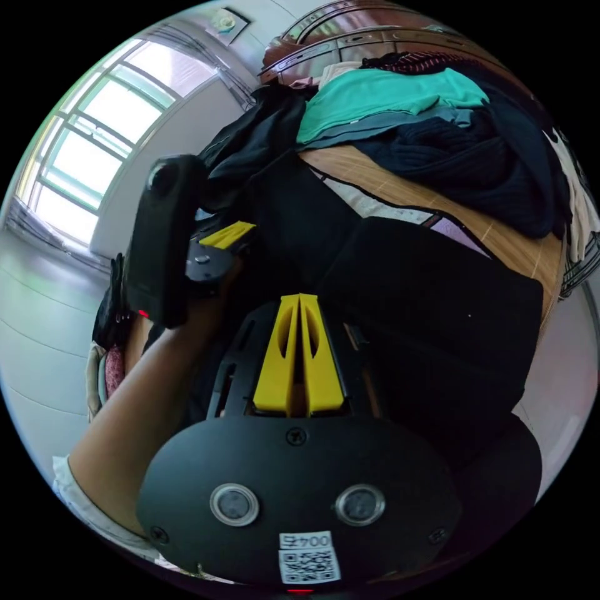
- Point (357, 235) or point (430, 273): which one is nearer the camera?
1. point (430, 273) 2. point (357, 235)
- 1.
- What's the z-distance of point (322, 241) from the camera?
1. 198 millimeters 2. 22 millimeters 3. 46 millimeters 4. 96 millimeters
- 1.
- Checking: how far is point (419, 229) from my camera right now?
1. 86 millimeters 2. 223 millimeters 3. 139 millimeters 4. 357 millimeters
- 3.
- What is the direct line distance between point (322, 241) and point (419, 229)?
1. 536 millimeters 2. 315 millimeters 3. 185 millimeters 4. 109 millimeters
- 4.
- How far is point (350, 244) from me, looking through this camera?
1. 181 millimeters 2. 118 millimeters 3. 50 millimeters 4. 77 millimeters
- 1.
